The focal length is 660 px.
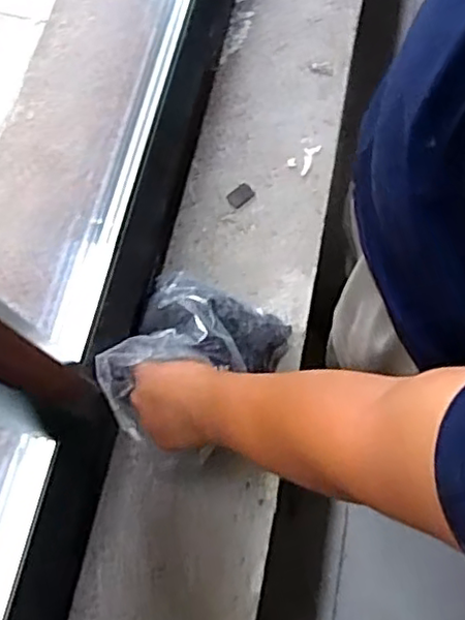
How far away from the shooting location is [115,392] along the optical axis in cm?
69.4

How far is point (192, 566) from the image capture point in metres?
0.737

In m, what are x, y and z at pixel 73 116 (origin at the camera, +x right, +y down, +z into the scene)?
(-0.216, -0.265, 0.865)

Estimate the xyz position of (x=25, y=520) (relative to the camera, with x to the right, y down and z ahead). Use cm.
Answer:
(-20.1, 19.7, 68.9)

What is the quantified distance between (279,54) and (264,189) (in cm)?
21.4

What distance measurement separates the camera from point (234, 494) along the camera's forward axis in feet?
2.474

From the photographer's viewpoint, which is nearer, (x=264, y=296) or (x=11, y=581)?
(x=11, y=581)

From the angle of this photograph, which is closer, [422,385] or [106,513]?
[422,385]

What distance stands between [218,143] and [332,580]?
2.899 feet

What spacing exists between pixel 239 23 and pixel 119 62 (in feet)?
0.607

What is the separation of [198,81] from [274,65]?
0.382ft

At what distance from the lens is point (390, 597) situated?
132.9 centimetres

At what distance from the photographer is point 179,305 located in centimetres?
73.7

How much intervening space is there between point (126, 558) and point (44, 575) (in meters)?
0.081

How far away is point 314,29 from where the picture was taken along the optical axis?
0.905 meters

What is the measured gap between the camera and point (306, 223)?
834 millimetres

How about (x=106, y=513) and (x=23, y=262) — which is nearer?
(x=106, y=513)

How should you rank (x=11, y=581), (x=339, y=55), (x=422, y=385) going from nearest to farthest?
(x=422, y=385) → (x=11, y=581) → (x=339, y=55)

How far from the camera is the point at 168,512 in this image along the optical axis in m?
0.742

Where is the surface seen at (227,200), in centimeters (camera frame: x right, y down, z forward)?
(-0.6, -14.4, 83.9)

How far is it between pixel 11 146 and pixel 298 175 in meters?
0.383

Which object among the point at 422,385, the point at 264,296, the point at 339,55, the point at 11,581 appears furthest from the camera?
the point at 339,55

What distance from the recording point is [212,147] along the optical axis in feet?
2.824
